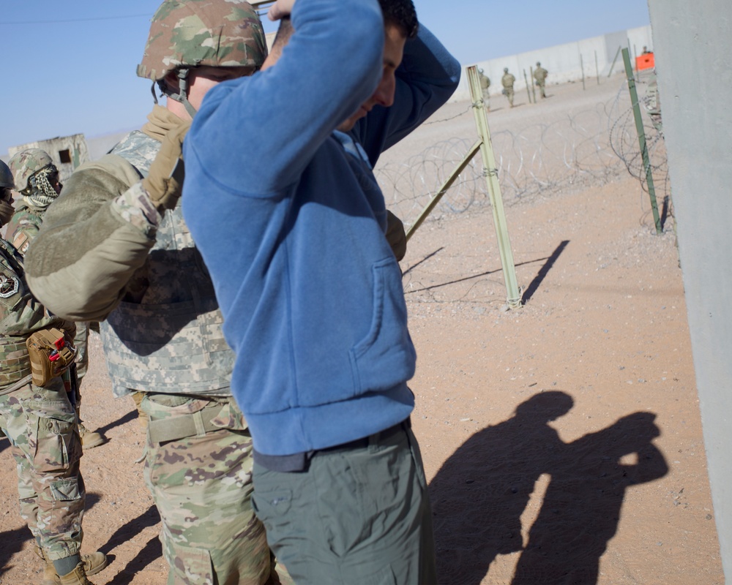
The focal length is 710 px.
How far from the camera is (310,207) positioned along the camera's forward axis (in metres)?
1.38

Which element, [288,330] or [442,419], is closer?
[288,330]

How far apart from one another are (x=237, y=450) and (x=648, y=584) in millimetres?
1780

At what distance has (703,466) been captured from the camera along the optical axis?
3.54m

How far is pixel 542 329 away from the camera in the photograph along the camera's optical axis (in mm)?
5898

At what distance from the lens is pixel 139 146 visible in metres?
2.07

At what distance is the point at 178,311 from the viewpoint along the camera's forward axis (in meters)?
2.09

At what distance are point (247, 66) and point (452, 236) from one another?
7918 mm

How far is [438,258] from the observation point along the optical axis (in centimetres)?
882

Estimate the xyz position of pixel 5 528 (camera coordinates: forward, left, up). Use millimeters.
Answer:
(4465, 2274, -1489)

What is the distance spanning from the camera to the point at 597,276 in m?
6.87

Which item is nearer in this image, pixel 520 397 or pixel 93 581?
pixel 93 581

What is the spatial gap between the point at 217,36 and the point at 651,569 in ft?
8.52

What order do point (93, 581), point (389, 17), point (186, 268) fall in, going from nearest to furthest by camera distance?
point (389, 17) → point (186, 268) → point (93, 581)

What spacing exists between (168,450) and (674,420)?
3042mm

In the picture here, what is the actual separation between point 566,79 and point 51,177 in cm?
5086

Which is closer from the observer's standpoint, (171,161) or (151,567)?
(171,161)

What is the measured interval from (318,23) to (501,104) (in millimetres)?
36558

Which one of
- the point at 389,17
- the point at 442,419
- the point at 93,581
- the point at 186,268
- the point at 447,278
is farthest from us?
the point at 447,278

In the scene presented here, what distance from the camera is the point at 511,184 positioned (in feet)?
43.4

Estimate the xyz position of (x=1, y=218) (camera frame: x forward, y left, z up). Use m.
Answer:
(3.82, 1.97, 0.40)

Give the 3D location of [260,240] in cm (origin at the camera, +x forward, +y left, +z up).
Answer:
(134, 20, 10)

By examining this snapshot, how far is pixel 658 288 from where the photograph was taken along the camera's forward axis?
6215mm
